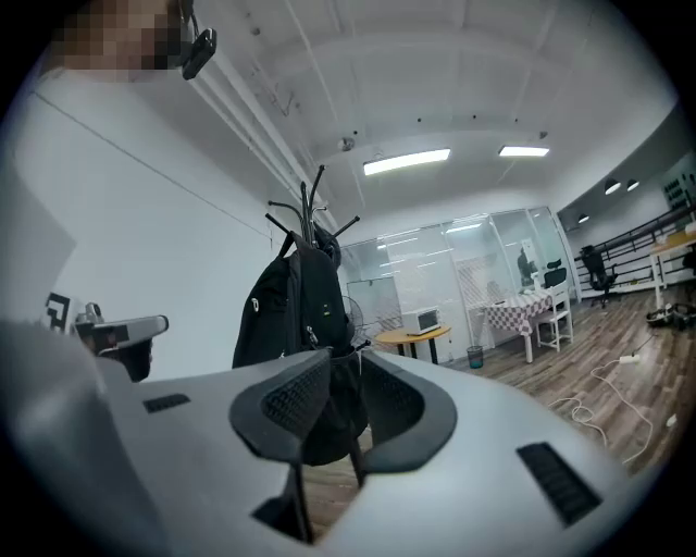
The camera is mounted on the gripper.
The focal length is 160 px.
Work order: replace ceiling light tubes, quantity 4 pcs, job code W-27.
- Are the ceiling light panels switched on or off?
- The ceiling light panels are switched on.
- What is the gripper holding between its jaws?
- Nothing that can be seen
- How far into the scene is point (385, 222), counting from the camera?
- Somewhere near 10.2 ft.
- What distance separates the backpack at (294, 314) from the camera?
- Maybe 1.0 ft.
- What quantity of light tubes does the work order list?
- 4 pcs
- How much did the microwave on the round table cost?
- The photo can't show what the microwave cost.
